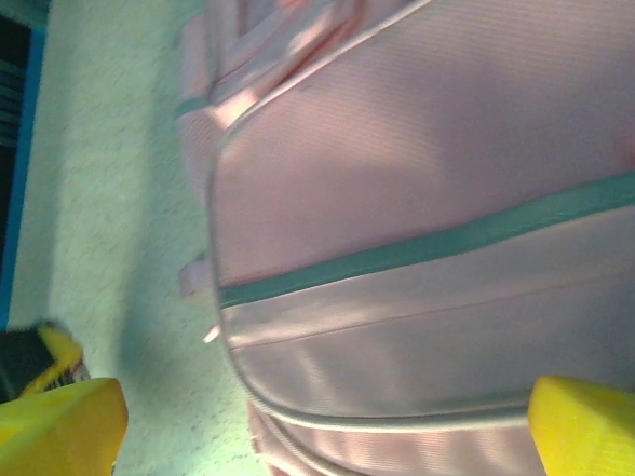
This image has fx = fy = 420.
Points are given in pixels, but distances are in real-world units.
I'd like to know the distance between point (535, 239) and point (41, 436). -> 13 cm
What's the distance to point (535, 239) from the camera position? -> 13 cm
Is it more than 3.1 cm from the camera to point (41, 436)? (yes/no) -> yes
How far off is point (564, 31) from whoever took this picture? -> 13 cm
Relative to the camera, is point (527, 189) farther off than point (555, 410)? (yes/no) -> yes
